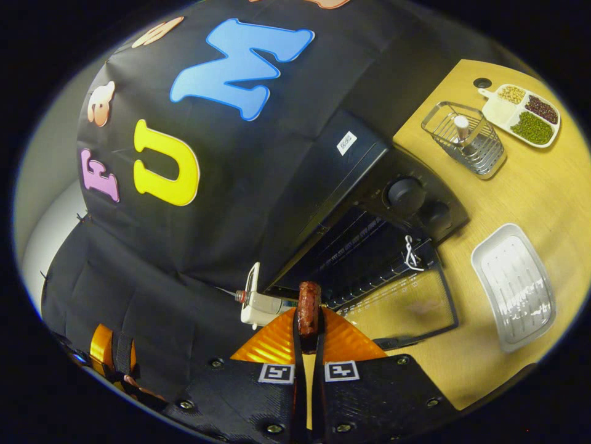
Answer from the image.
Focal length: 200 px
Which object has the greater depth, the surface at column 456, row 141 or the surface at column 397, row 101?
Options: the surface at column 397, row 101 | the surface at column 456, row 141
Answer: the surface at column 397, row 101
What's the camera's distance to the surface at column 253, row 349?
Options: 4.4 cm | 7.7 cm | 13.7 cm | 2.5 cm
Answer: 7.7 cm
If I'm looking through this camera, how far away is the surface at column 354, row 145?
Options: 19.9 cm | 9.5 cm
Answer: 19.9 cm
